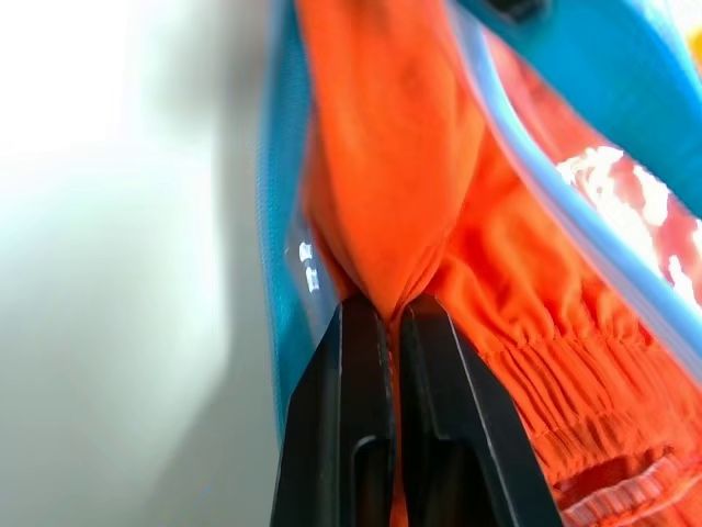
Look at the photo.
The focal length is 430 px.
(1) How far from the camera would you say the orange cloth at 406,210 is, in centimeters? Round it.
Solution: About 9 centimeters from the camera.
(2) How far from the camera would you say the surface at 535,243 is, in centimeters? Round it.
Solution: About 11 centimeters from the camera.
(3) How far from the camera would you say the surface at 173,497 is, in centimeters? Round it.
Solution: About 9 centimeters from the camera.
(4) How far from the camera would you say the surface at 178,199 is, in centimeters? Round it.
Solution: About 11 centimeters from the camera.
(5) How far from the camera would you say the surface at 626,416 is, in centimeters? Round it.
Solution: About 10 centimeters from the camera.
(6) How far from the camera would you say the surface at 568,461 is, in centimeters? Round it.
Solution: About 9 centimeters from the camera.
